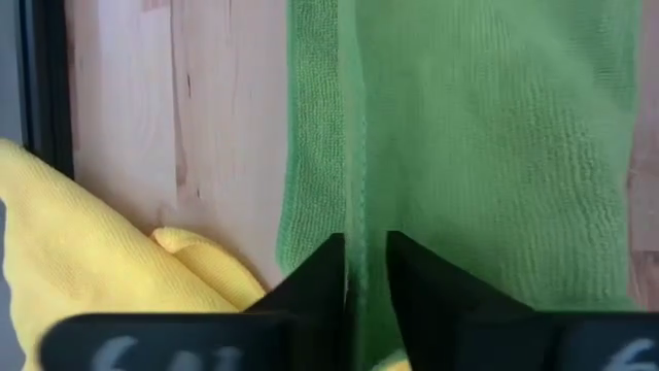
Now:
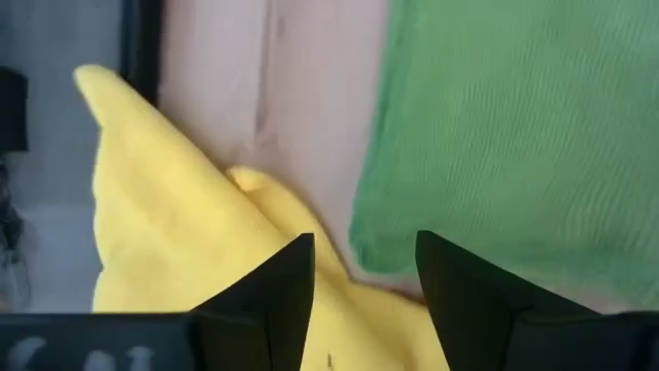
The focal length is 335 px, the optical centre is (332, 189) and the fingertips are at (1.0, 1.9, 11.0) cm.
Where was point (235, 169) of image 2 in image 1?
[158, 232]
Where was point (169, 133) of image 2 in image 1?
[84, 203]
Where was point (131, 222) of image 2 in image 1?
[50, 302]
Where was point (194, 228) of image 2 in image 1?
[122, 299]
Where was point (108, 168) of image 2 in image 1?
[19, 248]
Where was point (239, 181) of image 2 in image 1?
[163, 243]
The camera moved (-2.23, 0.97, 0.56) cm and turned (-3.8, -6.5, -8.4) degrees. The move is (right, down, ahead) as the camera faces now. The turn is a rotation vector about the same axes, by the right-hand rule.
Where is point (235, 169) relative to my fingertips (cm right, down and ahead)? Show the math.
Same point in image 1: (158, 232)
Lens distortion: small
Corrected for the turn = (158, 232) rotated by (3.8, 6.5, 8.4) degrees = (202, 186)
Parallax in x = 202 - 235 = -33 px
Pixels from centre = 202 - 332 = -130 px
Depth = (focal length × move right - pixels from centre × move ahead) / parallax = (335 × (-2.23) - (-130) × 0.56) / (-33) = (-747.05 - (-72.8)) / (-33) = -674.25 / (-33) = 20.4 cm
Right of the camera = (x - centre x) × depth / focal length = (235 - 332) × 20.4 / 335 = -5.9 cm
Down from the camera = (y - centre y) × depth / focal length = (169 - 189) × 20.4 / 335 = -1.2 cm
From the fingertips = (right, down, depth) - fingertips = (-5.9, -1.2, 20.4) - (1.0, 1.9, 11.0) = (-6.9, -3.1, 9.4) cm
Would the fingertips close on that exact spot? no
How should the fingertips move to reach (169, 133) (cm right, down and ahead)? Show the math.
Same point in image 1: (84, 203)
Lens distortion: small
Corrected for the turn = (84, 203) rotated by (3.8, 6.5, 8.4) degrees = (140, 149)
Parallax in x = 140 - 169 = -29 px
Pixels from centre = 140 - 332 = -192 px
Depth = (focal length × move right - pixels from centre × move ahead) / parallax = (335 × (-2.23) - (-192) × 0.56) / (-29) = (-747.05 - (-107.52)) / (-29) = -639.53 / (-29) = 22.1 cm
Right of the camera = (x - centre x) × depth / focal length = (169 - 332) × 22.1 / 335 = -10.8 cm
Down from the camera = (y - centre y) × depth / focal length = (133 - 189) × 22.1 / 335 = -3.7 cm
From the fingertips = (right, down, depth) - fingertips = (-10.8, -3.7, 22.1) - (1.0, 1.9, 11.0) = (-11.8, -5.6, 11.1) cm
Would the fingertips close on that exact spot? no
